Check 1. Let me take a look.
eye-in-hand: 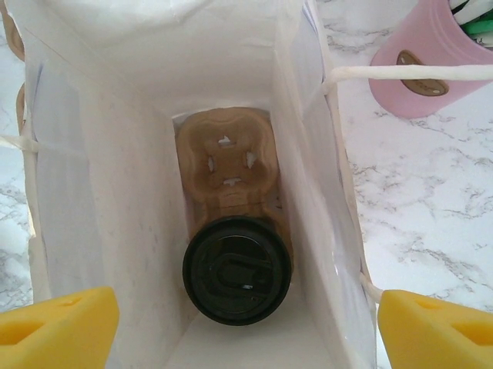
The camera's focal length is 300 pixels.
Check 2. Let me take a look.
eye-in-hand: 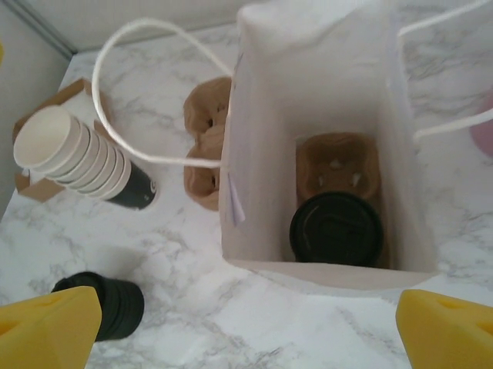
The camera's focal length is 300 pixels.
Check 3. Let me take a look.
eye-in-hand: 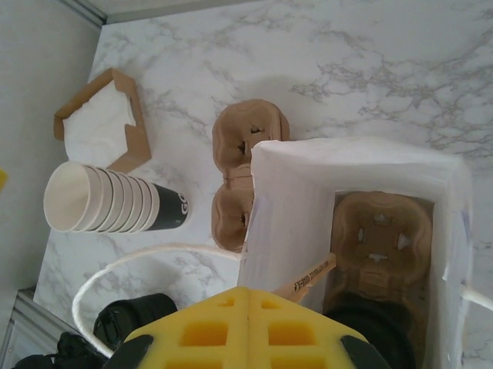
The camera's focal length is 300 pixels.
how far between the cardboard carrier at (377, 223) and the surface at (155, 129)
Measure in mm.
Just about 449 millimeters.
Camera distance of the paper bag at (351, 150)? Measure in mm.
Approximately 180 millimeters.
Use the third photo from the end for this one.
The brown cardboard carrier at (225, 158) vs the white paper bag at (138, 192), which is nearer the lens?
The white paper bag is the nearer one.
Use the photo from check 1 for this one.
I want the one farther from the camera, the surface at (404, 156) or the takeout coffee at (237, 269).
The farther one is the surface at (404, 156).
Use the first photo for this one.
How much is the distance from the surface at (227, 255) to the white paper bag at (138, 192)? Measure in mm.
82 millimeters or so.
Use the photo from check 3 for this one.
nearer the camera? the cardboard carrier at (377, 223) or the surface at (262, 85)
Pretty sure it's the cardboard carrier at (377, 223).
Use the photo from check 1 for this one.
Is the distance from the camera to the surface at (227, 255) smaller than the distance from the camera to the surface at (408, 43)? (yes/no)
yes
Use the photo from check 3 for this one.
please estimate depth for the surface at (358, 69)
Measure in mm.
Maybe 439 millimeters.
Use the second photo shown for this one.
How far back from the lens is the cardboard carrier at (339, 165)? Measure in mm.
The cardboard carrier at (339, 165) sits about 447 millimeters away.
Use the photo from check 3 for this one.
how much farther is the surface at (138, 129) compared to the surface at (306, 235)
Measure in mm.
Looks like 309 millimeters.
